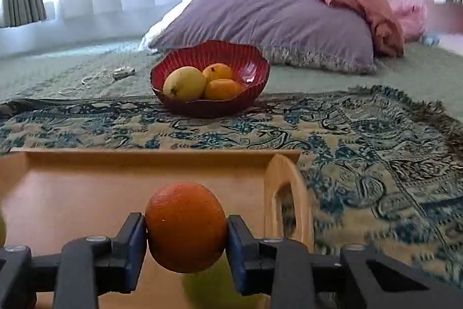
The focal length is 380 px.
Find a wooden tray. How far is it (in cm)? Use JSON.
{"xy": [54, 197], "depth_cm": 39.3}
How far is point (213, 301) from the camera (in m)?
0.208
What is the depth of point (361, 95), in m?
0.657
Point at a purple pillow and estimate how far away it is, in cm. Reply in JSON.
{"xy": [272, 15], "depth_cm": 97.1}
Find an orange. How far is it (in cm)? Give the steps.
Pixel: (219, 90)
Endpoints: (205, 89), (242, 89)
Size in the image = 242 - 205 = 37 px
Real size ≈ 6.4 cm
Depth = focal length * real size / size in the image = 380 * 6.4 / 37 = 65.7 cm
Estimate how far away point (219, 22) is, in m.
1.043
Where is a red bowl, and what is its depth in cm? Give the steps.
Pixel: (250, 67)
Endpoints: (150, 79), (267, 79)
Size in the image = 267 - 150 = 117 px
Real size ≈ 21.3 cm
Depth = focal length * real size / size in the image = 380 * 21.3 / 117 = 69.2 cm
